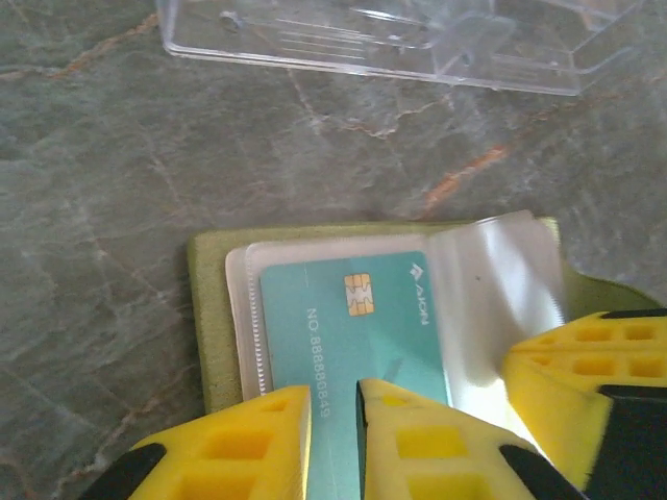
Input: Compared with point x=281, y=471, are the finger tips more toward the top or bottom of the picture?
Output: top
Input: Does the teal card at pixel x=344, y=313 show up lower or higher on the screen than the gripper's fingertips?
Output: higher
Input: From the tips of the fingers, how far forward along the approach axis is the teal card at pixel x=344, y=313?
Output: 2.4 centimeters
